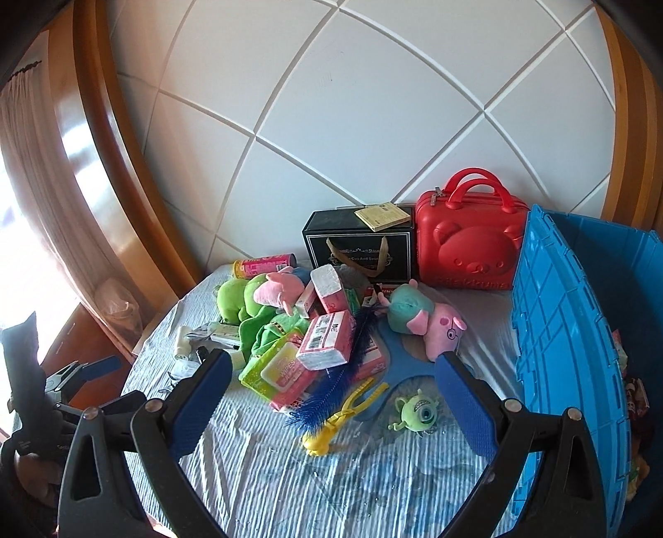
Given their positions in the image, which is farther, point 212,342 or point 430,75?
point 212,342

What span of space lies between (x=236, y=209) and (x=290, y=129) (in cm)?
32.6

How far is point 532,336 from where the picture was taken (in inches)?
11.96

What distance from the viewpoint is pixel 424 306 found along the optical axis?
0.50 m

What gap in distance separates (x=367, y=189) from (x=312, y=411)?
53.4 centimetres

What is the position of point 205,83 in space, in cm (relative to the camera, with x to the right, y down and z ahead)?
(-34.1, -54.6, 48.2)

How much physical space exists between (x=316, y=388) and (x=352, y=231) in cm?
35.2

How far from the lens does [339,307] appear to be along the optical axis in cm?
51.9

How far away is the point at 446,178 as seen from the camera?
1.823ft

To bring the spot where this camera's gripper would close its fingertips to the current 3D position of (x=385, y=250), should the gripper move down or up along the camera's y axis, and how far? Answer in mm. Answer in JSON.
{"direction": "up", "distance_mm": 109}

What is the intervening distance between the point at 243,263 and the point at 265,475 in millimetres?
623

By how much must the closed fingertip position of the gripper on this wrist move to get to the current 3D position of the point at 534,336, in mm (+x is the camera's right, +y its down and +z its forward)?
(316, 48, 169)

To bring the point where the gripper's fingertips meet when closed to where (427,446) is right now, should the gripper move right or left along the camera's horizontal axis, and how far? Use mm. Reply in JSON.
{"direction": "right", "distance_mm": 170}

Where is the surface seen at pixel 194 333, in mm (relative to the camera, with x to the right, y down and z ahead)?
(-369, 139, 619)

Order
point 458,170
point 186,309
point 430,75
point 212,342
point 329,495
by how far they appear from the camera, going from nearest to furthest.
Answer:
point 329,495 < point 430,75 < point 458,170 < point 212,342 < point 186,309

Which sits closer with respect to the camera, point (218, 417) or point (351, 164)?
point (218, 417)

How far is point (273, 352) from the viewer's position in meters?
0.49

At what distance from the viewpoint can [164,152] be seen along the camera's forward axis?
2.131ft

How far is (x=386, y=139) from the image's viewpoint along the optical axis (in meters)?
0.53

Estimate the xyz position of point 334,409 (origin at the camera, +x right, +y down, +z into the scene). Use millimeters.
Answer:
(7, 227, 415)

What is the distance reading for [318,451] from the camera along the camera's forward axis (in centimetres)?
37.8

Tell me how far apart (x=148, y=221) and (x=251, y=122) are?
519 mm

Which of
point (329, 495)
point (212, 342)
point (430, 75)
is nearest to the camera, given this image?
point (329, 495)

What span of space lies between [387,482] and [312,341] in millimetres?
296

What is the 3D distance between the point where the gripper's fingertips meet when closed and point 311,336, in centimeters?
35.2

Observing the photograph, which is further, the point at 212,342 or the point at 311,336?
the point at 212,342

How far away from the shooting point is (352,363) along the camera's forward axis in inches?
18.16
